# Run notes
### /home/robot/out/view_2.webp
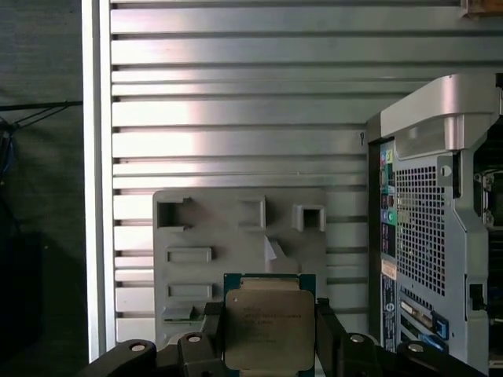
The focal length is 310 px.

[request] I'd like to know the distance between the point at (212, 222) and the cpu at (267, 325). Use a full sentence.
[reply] The estimated distance from the cpu at (267, 325) to the point at (212, 222) is 25 centimetres.
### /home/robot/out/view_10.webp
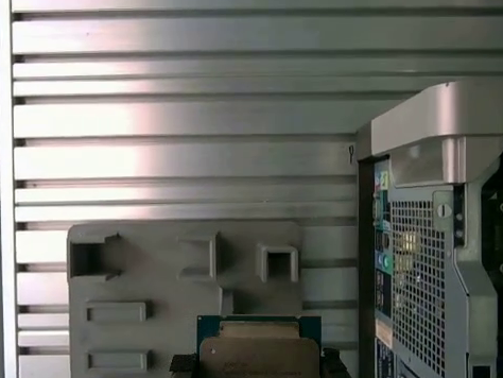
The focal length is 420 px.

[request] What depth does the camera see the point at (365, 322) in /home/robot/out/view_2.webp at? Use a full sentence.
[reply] From the lens, the point at (365, 322) in /home/robot/out/view_2.webp is about 40 centimetres away.
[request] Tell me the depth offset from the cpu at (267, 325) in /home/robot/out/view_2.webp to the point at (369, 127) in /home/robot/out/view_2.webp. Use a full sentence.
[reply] Relative to the camera, the point at (369, 127) in /home/robot/out/view_2.webp is deeper than the cpu at (267, 325) in /home/robot/out/view_2.webp by 23 centimetres.
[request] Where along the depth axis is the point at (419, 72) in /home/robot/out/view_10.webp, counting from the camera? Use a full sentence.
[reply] The camera is separated from the point at (419, 72) in /home/robot/out/view_10.webp by 41 centimetres.
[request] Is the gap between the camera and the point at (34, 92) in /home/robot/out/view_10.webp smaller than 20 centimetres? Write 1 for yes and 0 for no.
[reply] 0
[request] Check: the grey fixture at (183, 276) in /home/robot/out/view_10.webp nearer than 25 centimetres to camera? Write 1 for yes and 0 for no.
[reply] 0
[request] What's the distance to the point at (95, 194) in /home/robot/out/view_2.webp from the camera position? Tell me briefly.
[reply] The depth of the point at (95, 194) in /home/robot/out/view_2.webp is 40 centimetres.
